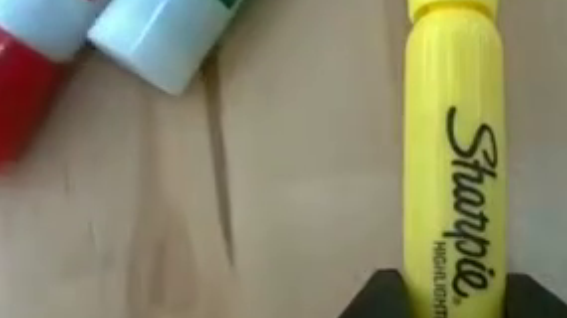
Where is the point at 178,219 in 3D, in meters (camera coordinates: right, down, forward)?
(-0.019, 0.011, 0.123)

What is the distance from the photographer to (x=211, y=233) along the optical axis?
0.398 feet

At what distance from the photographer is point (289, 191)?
0.393 ft

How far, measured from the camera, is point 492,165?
3.63 inches

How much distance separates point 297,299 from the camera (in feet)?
0.378

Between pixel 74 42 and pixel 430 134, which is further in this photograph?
pixel 74 42

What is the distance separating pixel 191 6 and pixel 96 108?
3.0 centimetres

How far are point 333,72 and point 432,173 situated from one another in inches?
1.47

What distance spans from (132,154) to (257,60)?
0.029m

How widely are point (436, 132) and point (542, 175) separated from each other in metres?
0.029

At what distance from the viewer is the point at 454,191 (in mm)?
91

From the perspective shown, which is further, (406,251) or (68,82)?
(68,82)

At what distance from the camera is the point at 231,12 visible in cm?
12.1

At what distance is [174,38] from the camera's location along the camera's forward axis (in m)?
0.115

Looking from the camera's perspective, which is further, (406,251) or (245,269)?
(245,269)

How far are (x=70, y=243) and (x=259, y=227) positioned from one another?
0.116 ft

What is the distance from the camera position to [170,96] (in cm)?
12.9

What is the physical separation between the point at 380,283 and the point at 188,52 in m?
0.052

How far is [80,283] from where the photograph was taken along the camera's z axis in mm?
124

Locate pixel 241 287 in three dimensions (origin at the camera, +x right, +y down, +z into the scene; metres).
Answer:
(-0.007, 0.023, 0.118)

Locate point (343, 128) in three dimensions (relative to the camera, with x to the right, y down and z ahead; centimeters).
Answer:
(1.1, -0.6, 12.0)
